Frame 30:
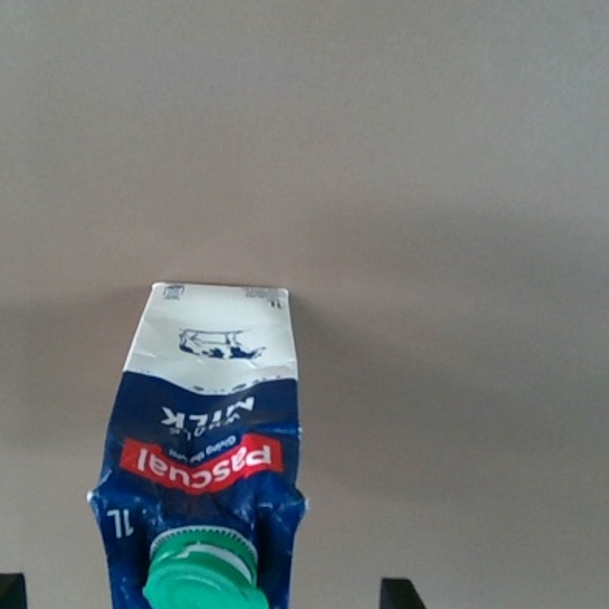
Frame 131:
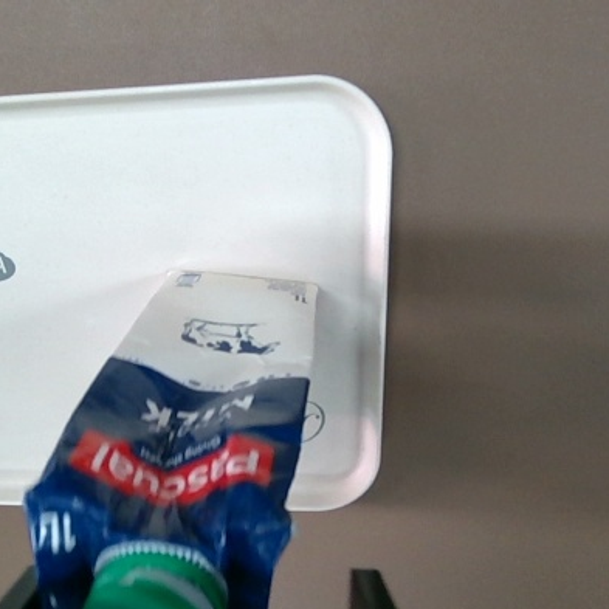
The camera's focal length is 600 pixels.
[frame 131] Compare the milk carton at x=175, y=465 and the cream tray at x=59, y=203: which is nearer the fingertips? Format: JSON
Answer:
{"answer": "milk carton"}
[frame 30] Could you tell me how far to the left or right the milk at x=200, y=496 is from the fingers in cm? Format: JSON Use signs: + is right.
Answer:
{"right_cm": -0.3}
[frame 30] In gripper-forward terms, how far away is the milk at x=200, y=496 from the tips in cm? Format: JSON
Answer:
{"answer_cm": 1.4}
